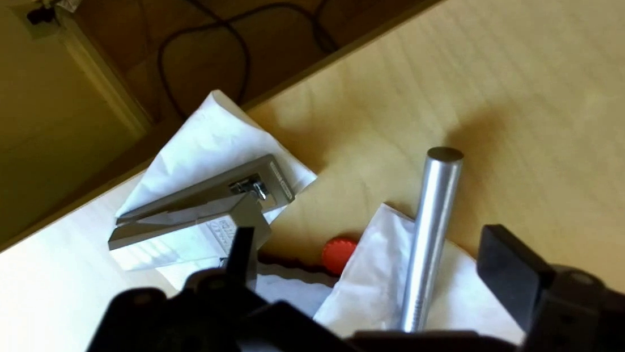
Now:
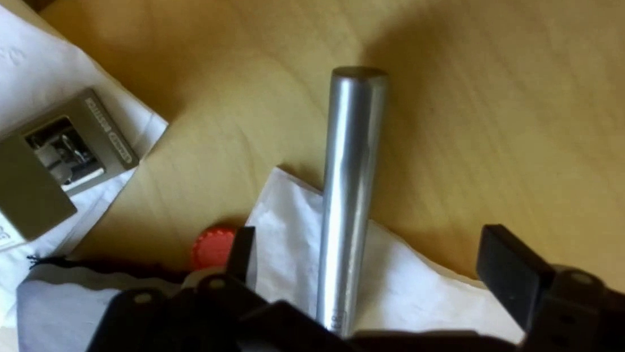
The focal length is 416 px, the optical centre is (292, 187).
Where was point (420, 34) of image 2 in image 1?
[485, 127]
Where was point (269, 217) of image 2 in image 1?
[377, 235]
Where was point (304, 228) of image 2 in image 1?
[399, 242]
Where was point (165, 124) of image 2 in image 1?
[314, 176]
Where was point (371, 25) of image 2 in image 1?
[452, 121]
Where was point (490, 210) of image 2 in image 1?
[532, 236]
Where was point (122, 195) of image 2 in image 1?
[279, 216]
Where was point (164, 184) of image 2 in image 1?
[308, 210]
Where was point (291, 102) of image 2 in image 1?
[396, 164]
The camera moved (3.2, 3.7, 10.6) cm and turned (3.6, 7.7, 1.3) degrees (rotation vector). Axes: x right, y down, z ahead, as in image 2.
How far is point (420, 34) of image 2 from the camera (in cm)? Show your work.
Same point in image 1: (485, 127)
Lens distortion: small
With the camera's turn undone = (485, 127) rotated by (-3.6, -7.7, -1.3) degrees = (419, 152)
Disparity in y = 152 - 34 = 118 px
Pixels from centre = 152 - 187 = -35 px
Depth = (focal length × move down - pixels from centre × move ahead) / disparity = (416 × 3.7 - (-35) × 10.6) / 118 = (1539.2 - (-371)) / 118 = 1910.2 / 118 = 16.2 cm
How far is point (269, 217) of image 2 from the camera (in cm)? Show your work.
Same point in image 1: (377, 235)
Lens distortion: small
With the camera's turn undone = (377, 235) rotated by (-3.6, -7.7, -1.3) degrees = (322, 259)
Disparity in x = 322 - 269 = 53 px
Pixels from centre = 322 - 292 = 30 px
Depth = (focal length × move right - pixels from centre × move ahead) / disparity = (416 × 3.2 - 30 × 10.6) / 53 = (1331.2 - 318) / 53 = 1013.2 / 53 = 19.1 cm
